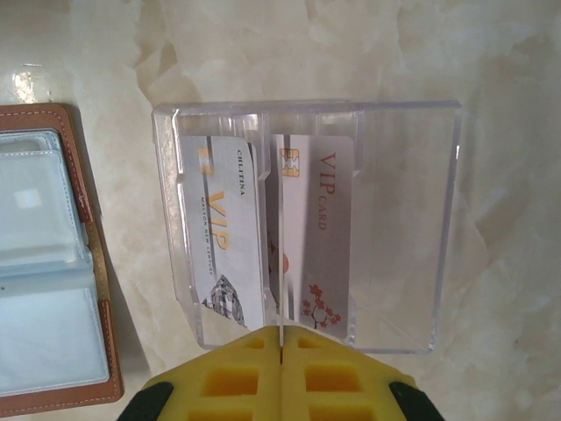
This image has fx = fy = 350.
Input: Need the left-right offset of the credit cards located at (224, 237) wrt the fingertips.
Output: left by 0.024 meters
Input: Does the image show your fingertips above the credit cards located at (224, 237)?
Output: no
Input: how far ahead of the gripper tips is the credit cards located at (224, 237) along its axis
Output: 0.061 meters
